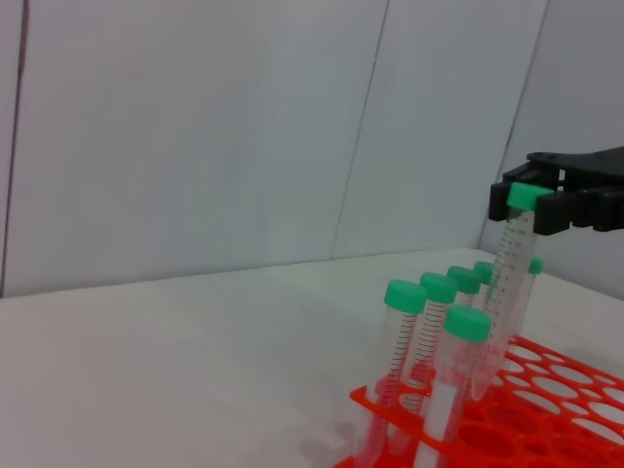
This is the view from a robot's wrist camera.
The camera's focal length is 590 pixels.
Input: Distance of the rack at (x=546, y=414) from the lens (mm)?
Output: 342 millimeters
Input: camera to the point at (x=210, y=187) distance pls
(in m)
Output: 0.587 meters
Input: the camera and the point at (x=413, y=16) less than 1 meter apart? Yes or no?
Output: Yes
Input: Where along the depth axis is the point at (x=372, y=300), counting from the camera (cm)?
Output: 63.8 centimeters
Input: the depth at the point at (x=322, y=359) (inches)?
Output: 18.8 inches
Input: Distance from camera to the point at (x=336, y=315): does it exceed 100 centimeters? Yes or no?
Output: No
